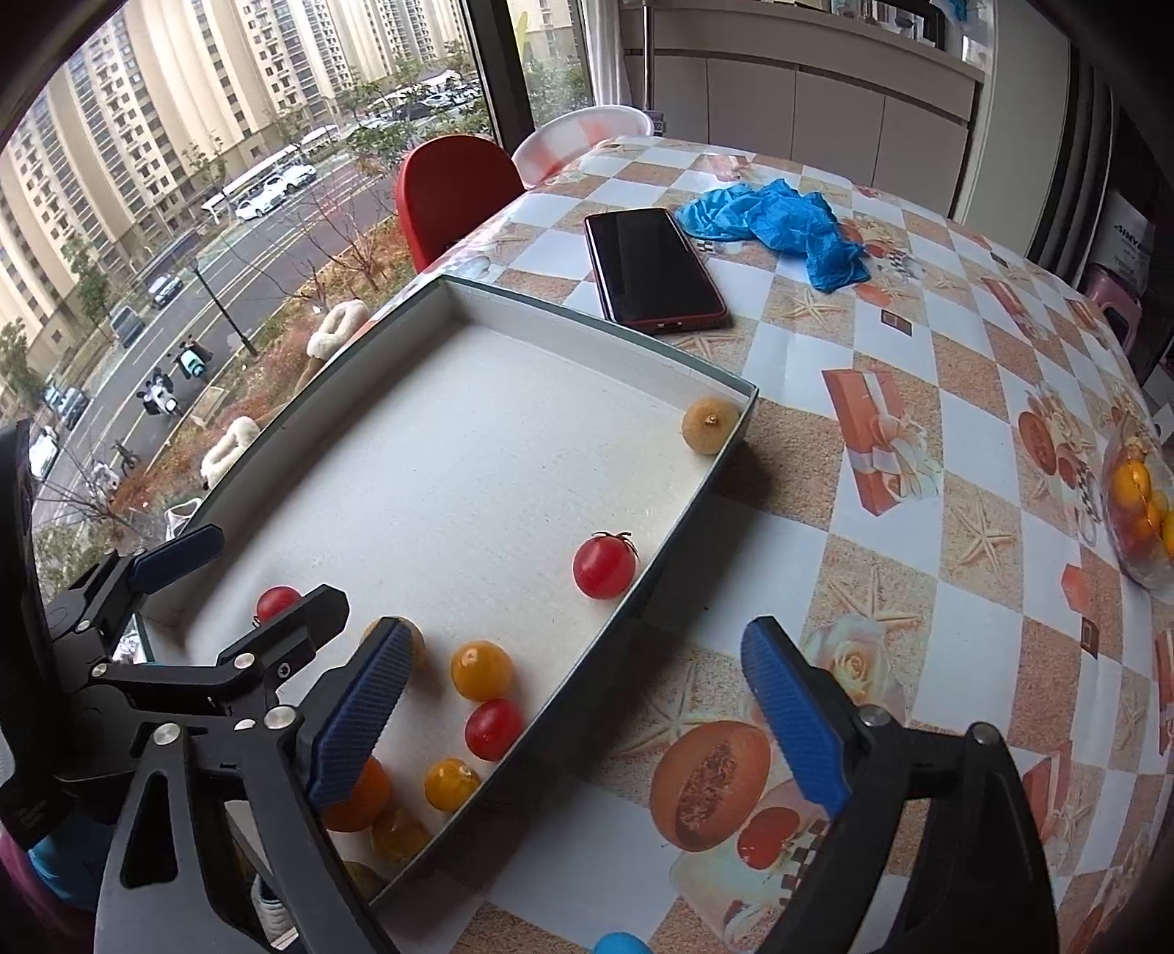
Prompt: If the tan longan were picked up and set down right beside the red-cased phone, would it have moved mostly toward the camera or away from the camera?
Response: away from the camera

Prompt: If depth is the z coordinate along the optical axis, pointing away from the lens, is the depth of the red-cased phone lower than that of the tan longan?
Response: no

